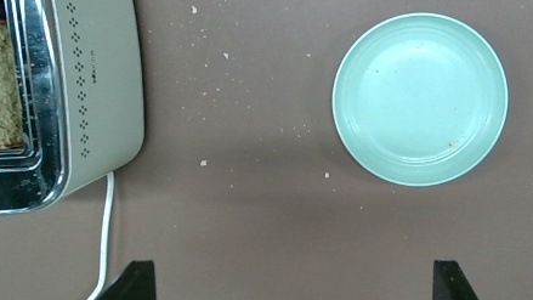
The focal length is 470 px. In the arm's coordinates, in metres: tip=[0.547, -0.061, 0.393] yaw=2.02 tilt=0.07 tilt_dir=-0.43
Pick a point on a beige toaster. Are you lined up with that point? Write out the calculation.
Beige toaster: at (84, 81)
Where the gripper would land: (335, 102)
Gap right in the picture ≈ -0.224 m
Gap up in the picture ≈ 0.041 m
Picture right, in the arm's axes = (cos(yaw), sin(yaw)) = (cos(2.02), sin(2.02)) = (-0.434, 0.901)
Picture up, in the arm's axes = (-sin(yaw), cos(yaw)) = (-0.901, -0.434)
Move = gap right * picture right + gap up * picture up = -0.224 * (-0.434, 0.901) + 0.041 * (-0.901, -0.434) = (0.060, -0.220) m
New position = tip + move = (0.547, -0.061) + (0.060, -0.220) = (0.607, -0.281) m
Length of the move = sqrt(0.060^2 + (-0.220)^2) = 0.228 m
Lined up (within 0.02 m)? 0.228 >= 0.02, so no
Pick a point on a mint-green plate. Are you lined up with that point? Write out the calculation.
Mint-green plate: at (421, 97)
Where the gripper would land: (335, 102)
Gap right in the picture ≈ 0.100 m
Gap up in the picture ≈ 0.002 m
Picture right, in the arm's axes = (cos(yaw), sin(yaw)) = (cos(2.02), sin(2.02)) = (-0.434, 0.901)
Picture up, in the arm's axes = (-sin(yaw), cos(yaw)) = (-0.901, -0.434)
Move = gap right * picture right + gap up * picture up = 0.100 * (-0.434, 0.901) + 0.002 * (-0.901, -0.434) = (-0.045, 0.089) m
New position = tip + move = (0.547, -0.061) + (-0.045, 0.089) = (0.502, 0.028) m
Length of the move = sqrt((-0.045)^2 + 0.089^2) = 0.100 m
Lined up (within 0.02 m)? 0.100 >= 0.02, so no
